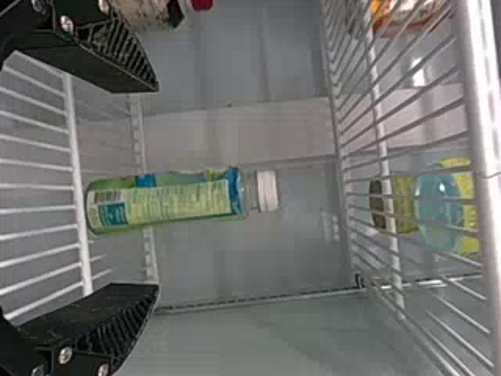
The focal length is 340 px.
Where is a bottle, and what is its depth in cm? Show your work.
Location: (169, 202)
Edges: (87, 208), (276, 187)
Span in the image = sqrt((276 - 87)^2 + (208 - 187)^2) = 190 px
Real span ≈ 17.5 cm
Depth = focal length * real span / span in the image = 340 * 17.5 / 190 = 31.3 cm
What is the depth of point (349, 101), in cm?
48.0
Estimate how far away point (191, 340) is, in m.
0.35
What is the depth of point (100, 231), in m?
0.32
